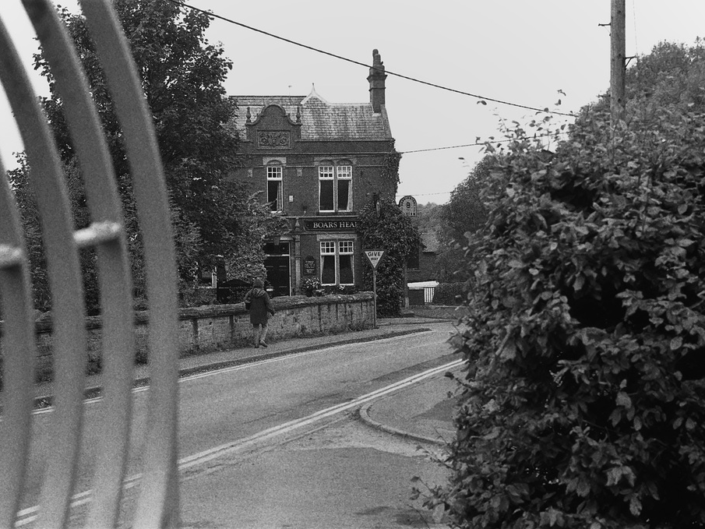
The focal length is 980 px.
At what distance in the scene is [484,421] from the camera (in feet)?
16.1

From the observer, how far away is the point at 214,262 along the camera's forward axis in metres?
31.1

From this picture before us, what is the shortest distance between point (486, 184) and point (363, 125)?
44.6 metres

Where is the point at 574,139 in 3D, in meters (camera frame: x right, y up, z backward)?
(1.14, 0.64, -5.03)

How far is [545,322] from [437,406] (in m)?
10.9

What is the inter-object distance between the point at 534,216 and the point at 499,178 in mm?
450

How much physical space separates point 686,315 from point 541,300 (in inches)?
25.0

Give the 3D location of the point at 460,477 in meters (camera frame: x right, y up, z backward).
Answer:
(0.53, -1.05, -4.81)

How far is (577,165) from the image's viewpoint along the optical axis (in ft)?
15.4

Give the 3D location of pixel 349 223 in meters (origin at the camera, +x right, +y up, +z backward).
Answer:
(-0.15, 2.02, -47.72)

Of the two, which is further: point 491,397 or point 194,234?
point 194,234

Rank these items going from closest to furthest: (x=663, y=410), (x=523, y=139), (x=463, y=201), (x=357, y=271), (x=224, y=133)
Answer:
(x=663, y=410) → (x=523, y=139) → (x=224, y=133) → (x=357, y=271) → (x=463, y=201)

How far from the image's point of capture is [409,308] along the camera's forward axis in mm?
49609

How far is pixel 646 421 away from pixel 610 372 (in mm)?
254

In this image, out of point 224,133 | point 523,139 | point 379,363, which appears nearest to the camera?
point 523,139

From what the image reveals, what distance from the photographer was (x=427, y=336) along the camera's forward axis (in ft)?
102

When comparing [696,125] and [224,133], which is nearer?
[696,125]

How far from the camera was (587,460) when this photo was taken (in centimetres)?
427

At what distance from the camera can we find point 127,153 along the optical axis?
1590mm

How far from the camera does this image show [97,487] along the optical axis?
5.24 feet

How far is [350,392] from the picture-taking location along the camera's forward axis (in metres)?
17.1

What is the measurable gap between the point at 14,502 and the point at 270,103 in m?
48.6
